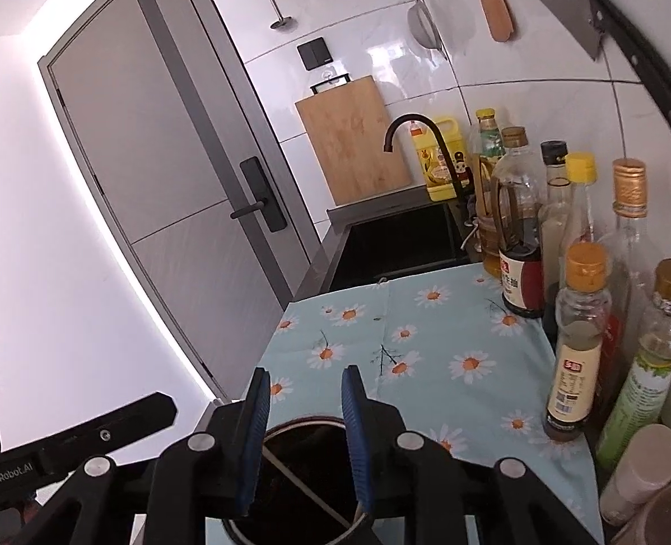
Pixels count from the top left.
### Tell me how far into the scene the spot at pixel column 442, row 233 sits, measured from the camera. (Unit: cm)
Close to 101.3 cm.

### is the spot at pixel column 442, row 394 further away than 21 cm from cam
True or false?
True.

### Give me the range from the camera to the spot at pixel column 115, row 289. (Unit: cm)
About 136.8 cm.

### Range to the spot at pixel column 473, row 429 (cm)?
Approximately 32.8 cm.

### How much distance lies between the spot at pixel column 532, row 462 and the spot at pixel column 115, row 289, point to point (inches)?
65.1 in

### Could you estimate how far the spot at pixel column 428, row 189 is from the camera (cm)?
Approximately 99.2 cm.

